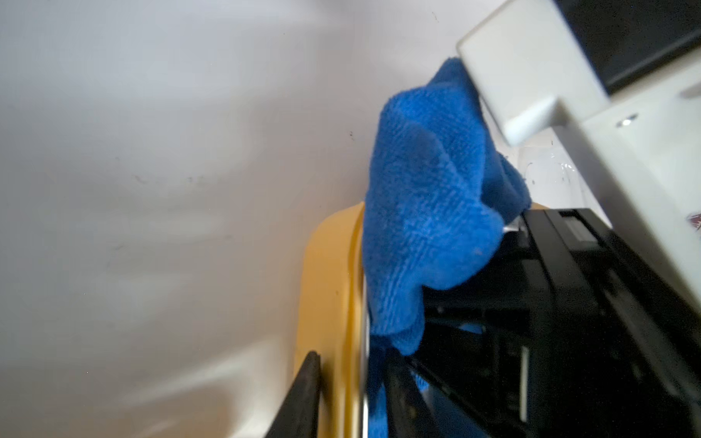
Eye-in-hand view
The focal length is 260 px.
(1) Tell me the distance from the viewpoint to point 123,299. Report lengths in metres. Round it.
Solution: 0.10 metres
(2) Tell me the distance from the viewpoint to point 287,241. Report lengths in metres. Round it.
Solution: 0.14 metres
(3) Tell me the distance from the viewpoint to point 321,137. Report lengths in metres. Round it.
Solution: 0.15 metres
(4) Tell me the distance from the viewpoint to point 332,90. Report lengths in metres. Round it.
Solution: 0.16 metres
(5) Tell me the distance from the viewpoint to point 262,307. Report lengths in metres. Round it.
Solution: 0.13 metres
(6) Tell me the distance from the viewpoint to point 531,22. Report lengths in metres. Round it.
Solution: 0.06 metres
